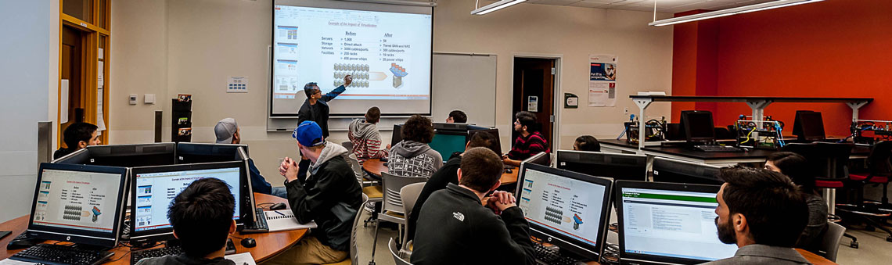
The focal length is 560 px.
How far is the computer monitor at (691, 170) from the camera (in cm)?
250.6
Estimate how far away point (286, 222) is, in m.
2.826
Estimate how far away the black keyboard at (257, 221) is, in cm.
266.9
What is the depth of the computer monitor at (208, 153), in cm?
312.3
